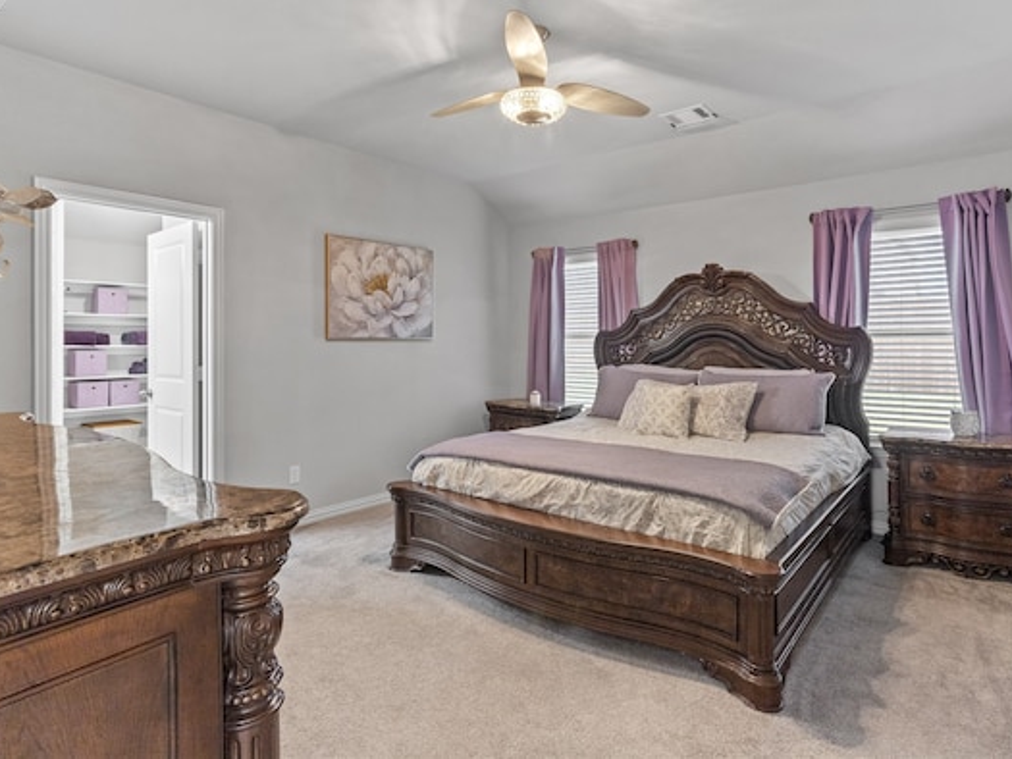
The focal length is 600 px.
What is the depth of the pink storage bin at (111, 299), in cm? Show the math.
Edge pixels: (88, 299), (128, 299)
Actual span ≈ 38.7 cm
Span in the image = 128 − 88 = 40 px
Depth = focal length × actual span ÷ span in the image = 600 × 38.7 ÷ 40 = 580.5 cm
